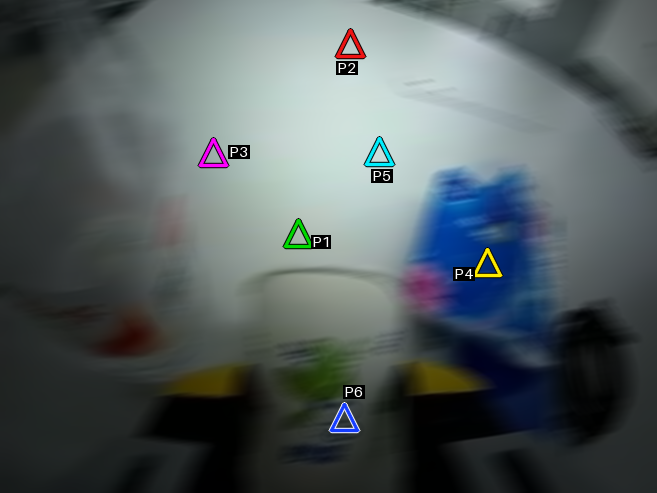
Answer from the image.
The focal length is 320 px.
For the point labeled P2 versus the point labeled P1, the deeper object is the point labeled P2.
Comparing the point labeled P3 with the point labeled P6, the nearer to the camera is the point labeled P6.
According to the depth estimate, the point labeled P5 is twenty-seven centimetres from the camera.
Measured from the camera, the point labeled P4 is eighteen centimetres away.
